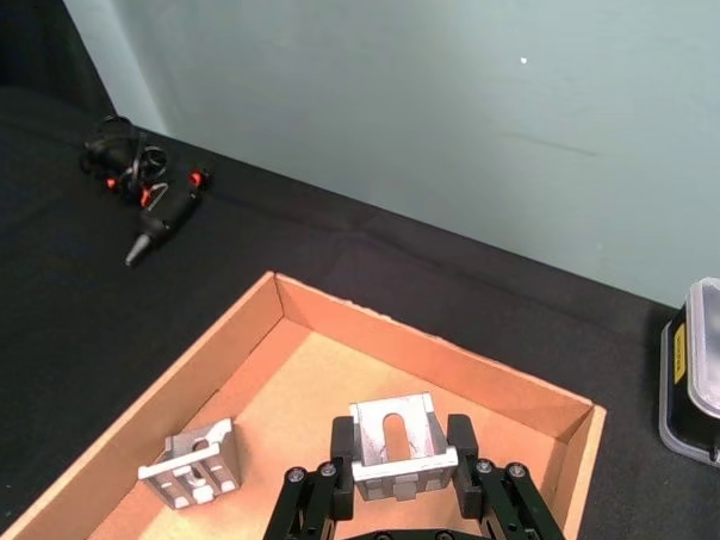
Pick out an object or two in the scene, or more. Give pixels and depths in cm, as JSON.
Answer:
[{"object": "angle iron", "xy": [396, 441], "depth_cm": 24.8}]

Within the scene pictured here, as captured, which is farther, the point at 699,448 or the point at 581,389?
the point at 581,389

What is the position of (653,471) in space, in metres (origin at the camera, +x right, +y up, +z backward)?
(0.153, -0.105, -0.238)

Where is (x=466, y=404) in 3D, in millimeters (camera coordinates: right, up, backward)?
(61, -77, -267)

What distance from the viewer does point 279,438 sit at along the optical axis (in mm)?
255

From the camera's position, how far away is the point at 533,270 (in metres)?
0.343

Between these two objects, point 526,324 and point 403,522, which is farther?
point 526,324

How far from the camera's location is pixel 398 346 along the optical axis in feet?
0.893

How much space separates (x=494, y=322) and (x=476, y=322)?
0.012m

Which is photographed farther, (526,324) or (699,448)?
(526,324)

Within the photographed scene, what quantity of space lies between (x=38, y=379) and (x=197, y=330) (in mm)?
97

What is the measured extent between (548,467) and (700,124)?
1.378ft

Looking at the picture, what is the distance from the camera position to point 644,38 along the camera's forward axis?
1.481 ft

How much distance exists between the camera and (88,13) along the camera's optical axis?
0.870 m

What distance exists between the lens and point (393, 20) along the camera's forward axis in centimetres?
57.9

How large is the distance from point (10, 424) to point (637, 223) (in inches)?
25.00

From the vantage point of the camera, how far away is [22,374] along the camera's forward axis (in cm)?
29.1

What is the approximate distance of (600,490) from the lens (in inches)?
9.14
